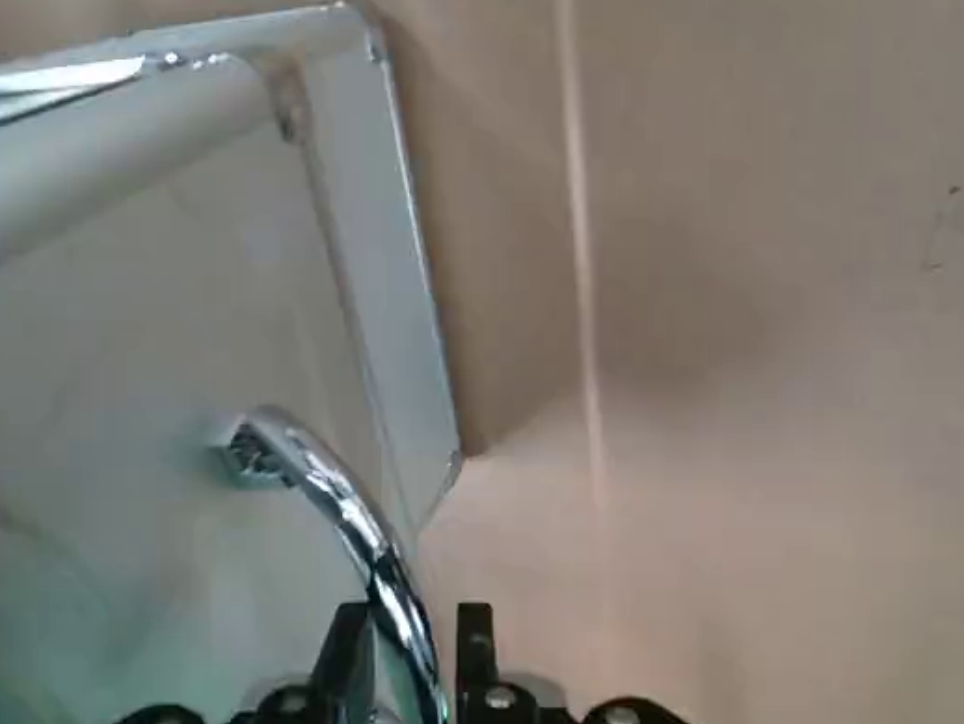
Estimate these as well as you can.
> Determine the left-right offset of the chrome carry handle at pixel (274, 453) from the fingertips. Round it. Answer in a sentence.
Taken left-right from the claw, the chrome carry handle at pixel (274, 453) is located 3 cm to the left.
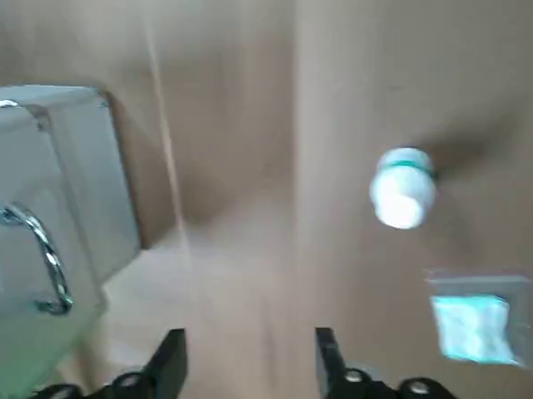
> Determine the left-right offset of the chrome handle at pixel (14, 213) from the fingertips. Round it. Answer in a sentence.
Taken left-right from the claw, the chrome handle at pixel (14, 213) is located 21 cm to the left.
